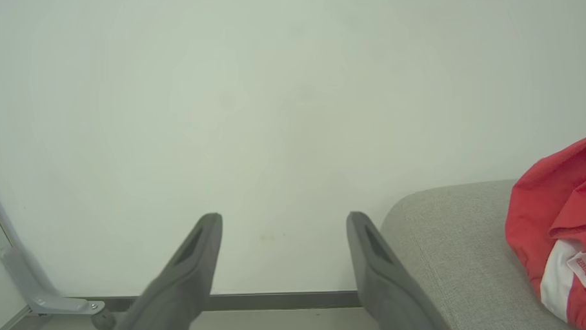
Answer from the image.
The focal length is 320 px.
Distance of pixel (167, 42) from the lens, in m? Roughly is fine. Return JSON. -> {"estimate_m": 0.58}
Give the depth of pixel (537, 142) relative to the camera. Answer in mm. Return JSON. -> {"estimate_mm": 554}
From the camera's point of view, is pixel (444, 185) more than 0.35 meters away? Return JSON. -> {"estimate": true}
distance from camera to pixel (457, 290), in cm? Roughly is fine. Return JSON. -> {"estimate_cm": 31}
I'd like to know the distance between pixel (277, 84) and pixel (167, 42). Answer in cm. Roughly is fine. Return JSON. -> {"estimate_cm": 20}
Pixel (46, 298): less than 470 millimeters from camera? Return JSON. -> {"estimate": false}
